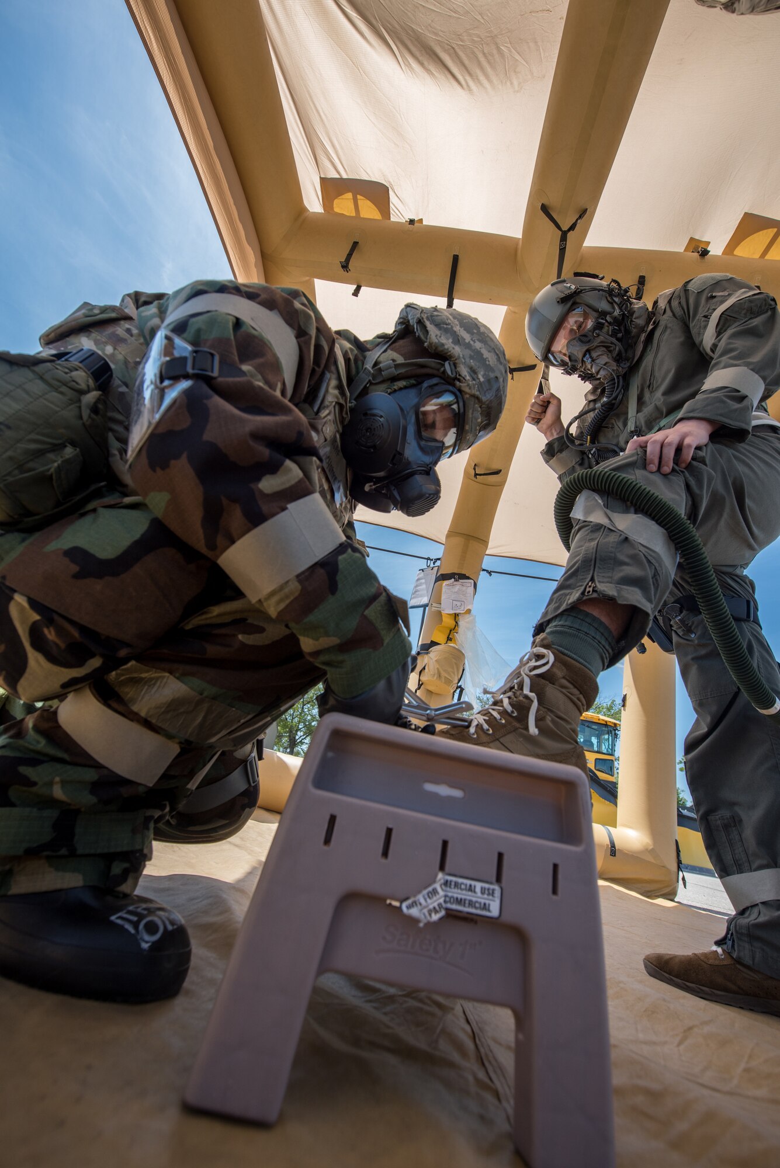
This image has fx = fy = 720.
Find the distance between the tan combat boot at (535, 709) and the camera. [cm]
109.8cm.
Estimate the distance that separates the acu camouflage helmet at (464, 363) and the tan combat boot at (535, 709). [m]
0.666m.
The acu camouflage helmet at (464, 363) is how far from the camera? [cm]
136.0cm.
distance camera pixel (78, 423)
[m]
0.969m.
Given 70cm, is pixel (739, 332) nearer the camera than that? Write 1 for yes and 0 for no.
0
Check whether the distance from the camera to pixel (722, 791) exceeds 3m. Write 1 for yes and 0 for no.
0
